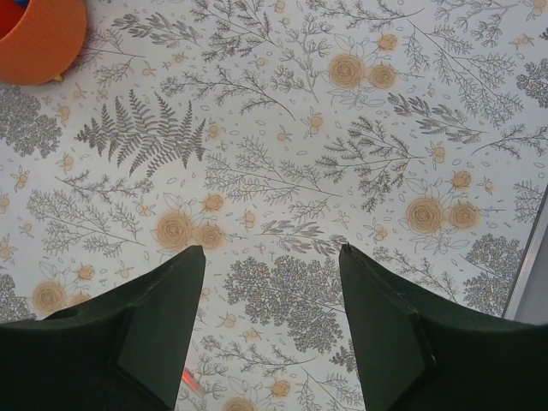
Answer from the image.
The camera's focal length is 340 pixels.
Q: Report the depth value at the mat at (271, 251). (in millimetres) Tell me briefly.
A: Measured from the camera, the mat at (271, 251) is 378 mm away.
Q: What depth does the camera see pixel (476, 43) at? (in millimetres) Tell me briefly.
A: The range from the camera to pixel (476, 43) is 366 mm.
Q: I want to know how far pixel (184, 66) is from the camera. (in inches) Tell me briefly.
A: Looking through the camera, pixel (184, 66) is about 15.3 in away.
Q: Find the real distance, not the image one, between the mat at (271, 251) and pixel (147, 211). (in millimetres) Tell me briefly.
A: The 3D distance between the mat at (271, 251) and pixel (147, 211) comes to 150 mm.
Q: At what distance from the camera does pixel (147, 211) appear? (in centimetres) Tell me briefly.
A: The distance between the lens and pixel (147, 211) is 38.8 cm.
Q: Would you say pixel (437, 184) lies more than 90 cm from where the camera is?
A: Nope
